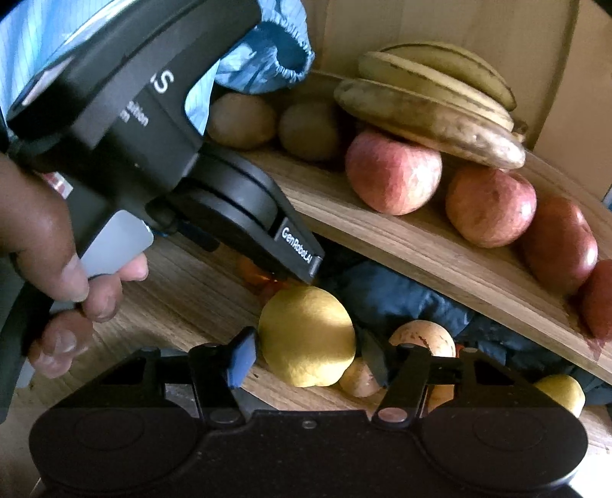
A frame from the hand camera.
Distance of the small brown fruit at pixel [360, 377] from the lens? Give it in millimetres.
It's roughly 161 millimetres from the lens.
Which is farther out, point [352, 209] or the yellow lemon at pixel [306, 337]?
Point [352, 209] is deeper.
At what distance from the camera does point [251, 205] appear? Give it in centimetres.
That's 8.3 centimetres.
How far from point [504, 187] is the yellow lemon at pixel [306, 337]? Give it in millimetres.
Just about 148 millimetres.
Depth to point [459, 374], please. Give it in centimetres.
7.7 centimetres from the camera.
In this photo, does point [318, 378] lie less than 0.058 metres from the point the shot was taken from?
No
